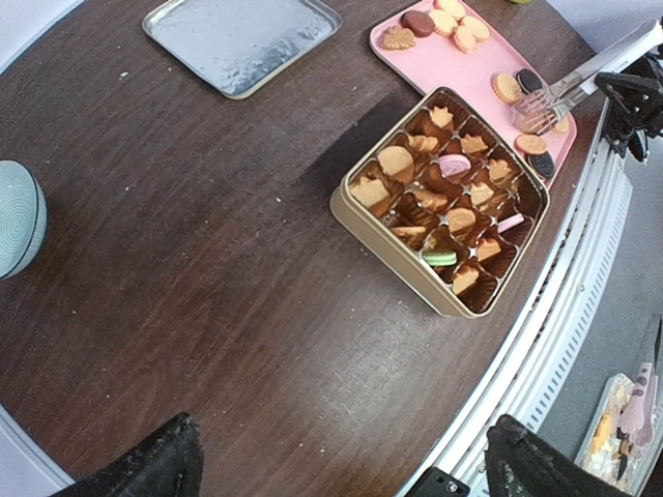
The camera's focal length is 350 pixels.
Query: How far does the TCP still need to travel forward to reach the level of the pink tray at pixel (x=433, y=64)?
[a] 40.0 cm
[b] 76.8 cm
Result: a
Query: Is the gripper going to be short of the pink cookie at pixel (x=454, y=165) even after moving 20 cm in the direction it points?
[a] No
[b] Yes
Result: b
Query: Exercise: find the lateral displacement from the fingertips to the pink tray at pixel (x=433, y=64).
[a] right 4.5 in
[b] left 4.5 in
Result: a
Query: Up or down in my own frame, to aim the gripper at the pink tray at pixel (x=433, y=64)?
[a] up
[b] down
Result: a
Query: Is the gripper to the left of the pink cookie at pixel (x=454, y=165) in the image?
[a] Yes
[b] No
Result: a
